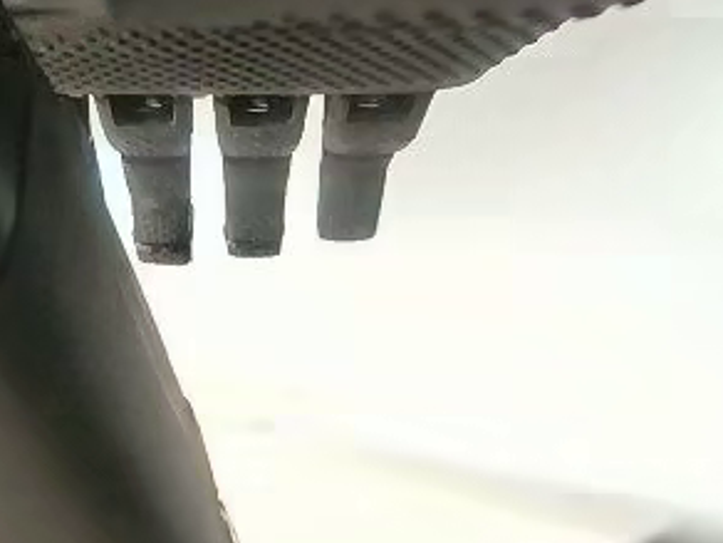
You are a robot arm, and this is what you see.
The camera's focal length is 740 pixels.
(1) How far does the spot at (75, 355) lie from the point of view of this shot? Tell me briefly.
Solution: The spot at (75, 355) lies at roughly 6.6 centimetres from the camera.
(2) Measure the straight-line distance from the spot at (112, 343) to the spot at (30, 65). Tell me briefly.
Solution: Between the spot at (112, 343) and the spot at (30, 65), the distance is 2.6 centimetres.
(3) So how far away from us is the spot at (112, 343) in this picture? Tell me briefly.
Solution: The spot at (112, 343) appears at a camera distance of 7.2 centimetres.
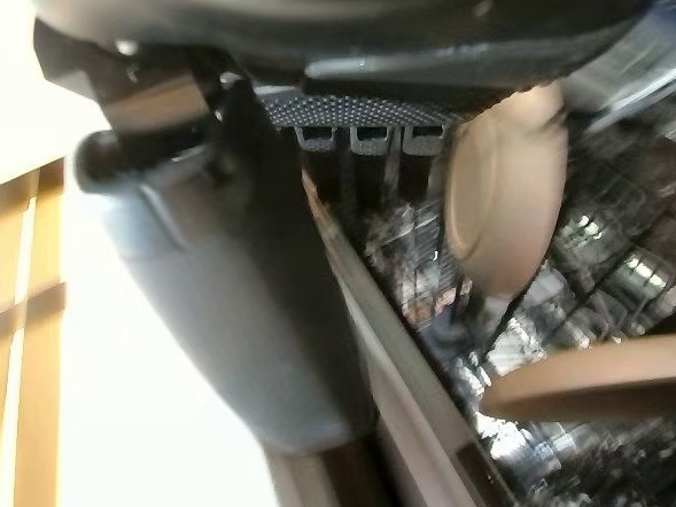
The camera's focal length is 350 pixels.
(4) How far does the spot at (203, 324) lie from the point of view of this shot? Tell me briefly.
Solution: The spot at (203, 324) lies at roughly 7.0 centimetres from the camera.
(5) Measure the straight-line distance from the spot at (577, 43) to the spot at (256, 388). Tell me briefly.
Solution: Between the spot at (577, 43) and the spot at (256, 388), the distance is 9.0 centimetres.
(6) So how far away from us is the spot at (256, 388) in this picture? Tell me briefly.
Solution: The spot at (256, 388) appears at a camera distance of 7.9 centimetres.
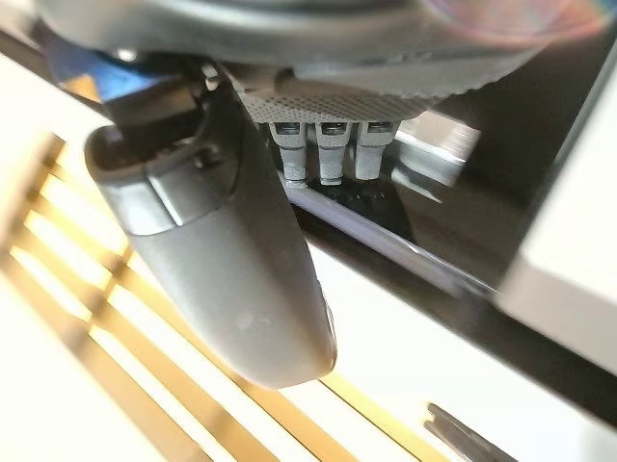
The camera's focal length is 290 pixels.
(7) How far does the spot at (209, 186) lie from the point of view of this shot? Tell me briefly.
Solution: The spot at (209, 186) lies at roughly 6.1 centimetres from the camera.
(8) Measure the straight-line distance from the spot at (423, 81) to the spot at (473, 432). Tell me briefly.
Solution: Between the spot at (423, 81) and the spot at (473, 432), the distance is 17.6 centimetres.
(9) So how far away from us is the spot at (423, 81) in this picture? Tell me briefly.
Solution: The spot at (423, 81) appears at a camera distance of 6.1 centimetres.
